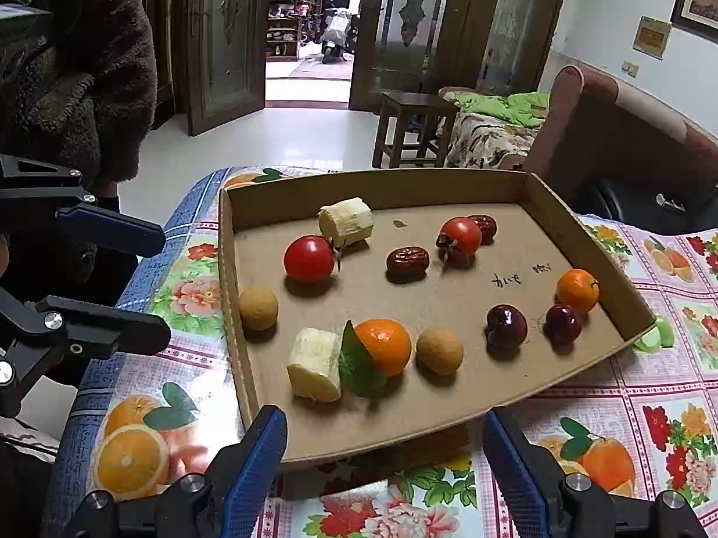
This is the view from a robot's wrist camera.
> In a swap of the large tomato at [309, 259] and the small mandarin at [577, 290], is the large tomato at [309, 259]'s trip across the image toward the right or left?
right
> To widen the gap between the small mandarin at [577, 290] and the leafy mandarin at [385, 345] by moving only the small mandarin at [577, 290], should it be shoved left or right in the image?
right
> Would turning the camera right swing it away from or toward the red date?
toward
> In a horizontally flipped copy of this photo, is the large tomato at [309, 259] to the right or left of the red date?
right
